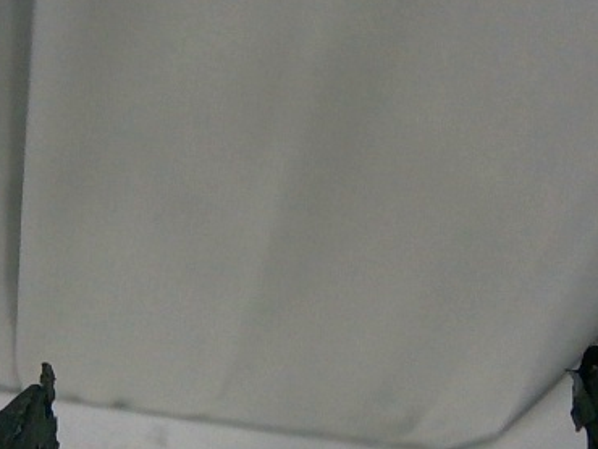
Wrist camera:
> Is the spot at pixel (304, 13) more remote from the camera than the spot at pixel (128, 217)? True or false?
false
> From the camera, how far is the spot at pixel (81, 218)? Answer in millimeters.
322
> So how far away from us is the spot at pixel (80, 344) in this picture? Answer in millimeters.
402
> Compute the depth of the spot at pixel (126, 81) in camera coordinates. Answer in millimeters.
274
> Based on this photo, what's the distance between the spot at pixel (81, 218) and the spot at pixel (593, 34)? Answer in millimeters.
246
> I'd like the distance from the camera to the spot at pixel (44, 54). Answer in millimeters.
261
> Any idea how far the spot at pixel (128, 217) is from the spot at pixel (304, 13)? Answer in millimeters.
135
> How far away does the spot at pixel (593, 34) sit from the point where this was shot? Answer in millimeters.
273
